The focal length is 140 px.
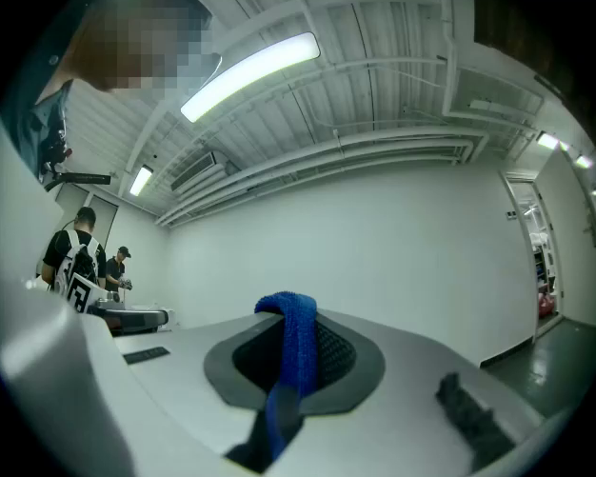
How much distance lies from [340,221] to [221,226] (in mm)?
1879

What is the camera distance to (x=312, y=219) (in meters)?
1.61

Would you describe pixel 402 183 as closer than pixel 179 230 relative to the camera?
Yes

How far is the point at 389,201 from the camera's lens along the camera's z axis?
1.32m

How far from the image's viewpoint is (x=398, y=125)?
1.16 meters

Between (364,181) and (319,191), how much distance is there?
538 millimetres

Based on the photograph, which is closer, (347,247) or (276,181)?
(347,247)

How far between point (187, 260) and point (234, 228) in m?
1.39

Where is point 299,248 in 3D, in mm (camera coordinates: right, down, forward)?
(16, 114, 1554)

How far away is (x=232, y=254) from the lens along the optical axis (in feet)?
6.32

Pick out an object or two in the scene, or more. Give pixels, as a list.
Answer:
- cloth (292,351)

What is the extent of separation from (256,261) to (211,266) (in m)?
0.91

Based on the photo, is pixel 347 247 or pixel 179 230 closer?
pixel 347 247

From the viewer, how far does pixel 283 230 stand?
1711 millimetres

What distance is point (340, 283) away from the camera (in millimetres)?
1282

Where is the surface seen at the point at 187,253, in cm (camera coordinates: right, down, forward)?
(-222.2, 30.7, 246.6)

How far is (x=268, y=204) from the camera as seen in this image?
1949 millimetres

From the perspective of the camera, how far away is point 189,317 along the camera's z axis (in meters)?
1.94
